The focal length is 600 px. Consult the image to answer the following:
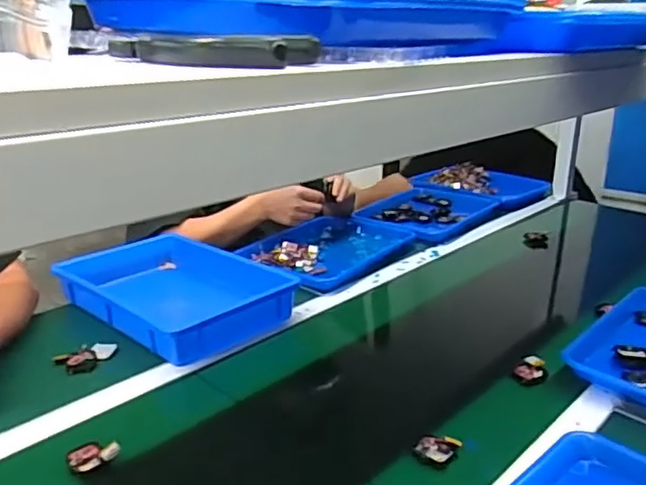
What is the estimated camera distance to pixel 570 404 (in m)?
0.74

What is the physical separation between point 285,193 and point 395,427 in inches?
57.02

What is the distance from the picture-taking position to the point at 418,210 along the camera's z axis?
57.15 inches

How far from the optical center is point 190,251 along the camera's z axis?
3.729 feet

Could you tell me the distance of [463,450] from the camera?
65.9cm

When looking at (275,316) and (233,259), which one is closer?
(275,316)

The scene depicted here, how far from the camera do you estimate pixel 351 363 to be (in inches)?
98.29

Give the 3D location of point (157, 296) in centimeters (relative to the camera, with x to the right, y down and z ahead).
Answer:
(-31.9, 10.4, 116.3)

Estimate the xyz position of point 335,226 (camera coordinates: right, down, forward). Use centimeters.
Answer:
(2.9, -3.6, 139.0)

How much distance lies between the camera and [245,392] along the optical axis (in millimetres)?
779

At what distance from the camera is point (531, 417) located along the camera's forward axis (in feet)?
2.37

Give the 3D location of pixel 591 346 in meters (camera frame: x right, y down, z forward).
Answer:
(0.362, 0.140, 0.813)

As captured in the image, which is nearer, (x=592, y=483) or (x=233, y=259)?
(x=592, y=483)

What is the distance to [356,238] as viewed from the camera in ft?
4.20

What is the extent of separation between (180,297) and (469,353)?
114.2 cm

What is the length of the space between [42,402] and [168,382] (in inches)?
5.99

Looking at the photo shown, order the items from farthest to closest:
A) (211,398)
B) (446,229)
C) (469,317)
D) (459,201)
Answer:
1. (469,317)
2. (459,201)
3. (446,229)
4. (211,398)

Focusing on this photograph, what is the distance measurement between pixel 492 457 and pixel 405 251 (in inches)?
23.19

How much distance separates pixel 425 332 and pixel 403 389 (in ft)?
0.88

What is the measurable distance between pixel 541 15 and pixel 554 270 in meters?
1.31

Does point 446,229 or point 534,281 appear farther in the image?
point 534,281

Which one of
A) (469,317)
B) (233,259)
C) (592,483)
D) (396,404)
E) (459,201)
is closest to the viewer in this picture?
(592,483)

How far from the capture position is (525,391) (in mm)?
780
